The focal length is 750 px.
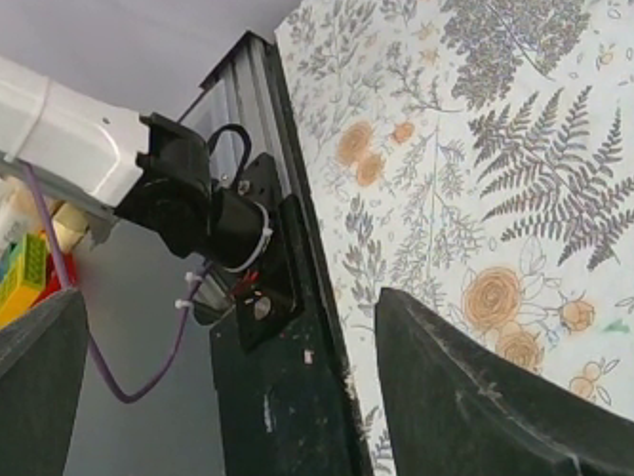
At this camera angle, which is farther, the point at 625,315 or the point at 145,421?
the point at 145,421

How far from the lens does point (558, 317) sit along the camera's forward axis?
0.416 metres

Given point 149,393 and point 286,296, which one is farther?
point 149,393

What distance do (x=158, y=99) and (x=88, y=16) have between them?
0.138m

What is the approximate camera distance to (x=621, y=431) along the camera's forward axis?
8.3 cm

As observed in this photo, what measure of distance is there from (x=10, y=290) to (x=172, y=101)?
1.085 ft

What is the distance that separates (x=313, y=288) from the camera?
58.7cm

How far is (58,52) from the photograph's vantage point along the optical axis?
837mm

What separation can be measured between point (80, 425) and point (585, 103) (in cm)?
59.9

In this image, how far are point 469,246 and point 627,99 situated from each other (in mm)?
124

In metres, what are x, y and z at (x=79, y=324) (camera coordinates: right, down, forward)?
(-0.045, 0.016, 0.138)

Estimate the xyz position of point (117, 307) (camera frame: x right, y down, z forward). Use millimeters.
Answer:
(-230, 80, 845)

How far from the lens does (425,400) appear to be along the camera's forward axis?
113 millimetres

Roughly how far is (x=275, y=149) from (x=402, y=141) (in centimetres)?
17.3

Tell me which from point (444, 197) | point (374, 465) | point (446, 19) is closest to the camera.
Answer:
point (374, 465)

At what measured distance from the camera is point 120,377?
76.5 centimetres

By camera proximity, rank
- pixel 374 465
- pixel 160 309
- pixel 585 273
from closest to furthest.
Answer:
pixel 585 273, pixel 374 465, pixel 160 309

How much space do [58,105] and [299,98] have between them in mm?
266

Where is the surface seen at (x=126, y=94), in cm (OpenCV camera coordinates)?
(-23.3, -17.6, 89.3)

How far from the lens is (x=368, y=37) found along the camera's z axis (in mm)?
672

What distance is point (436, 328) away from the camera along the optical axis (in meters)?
0.120

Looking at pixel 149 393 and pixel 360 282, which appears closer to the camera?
pixel 360 282

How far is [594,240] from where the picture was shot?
418 mm
